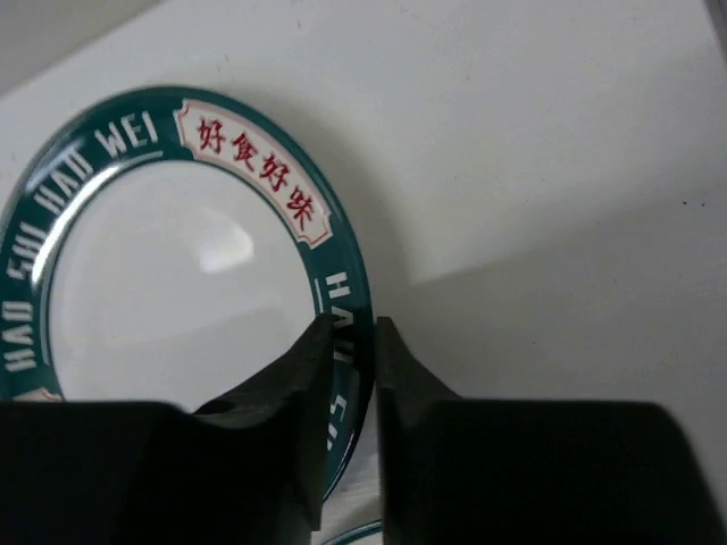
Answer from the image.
1. which one is more distant the spot at (541, 454) or the spot at (368, 42)
Reply in plain English.
Of the spot at (541, 454) and the spot at (368, 42), the one farther from the camera is the spot at (368, 42).
2. Find the distance between the spot at (583, 35) and the camera. Reply in plain English.
The camera is separated from the spot at (583, 35) by 0.132 meters.
3. How much distance separates the camera from the spot at (52, 399)? Reply in plain English.
Looking through the camera, the spot at (52, 399) is about 0.187 meters away.
4. between the spot at (596, 407) and the spot at (675, 319) which is further from camera
Reply in plain English.
Given the spot at (596, 407) and the spot at (675, 319), the farther one from the lens is the spot at (675, 319).
5. In this picture, how far from the camera is the spot at (471, 320)? Reply in plain English.
From where the picture was taken, the spot at (471, 320) is about 0.143 meters away.
6. Judging from the image, how far is the spot at (471, 320) from the spot at (368, 42)? Reply in plain English.
The direct distance between the spot at (471, 320) and the spot at (368, 42) works out to 0.100 meters.
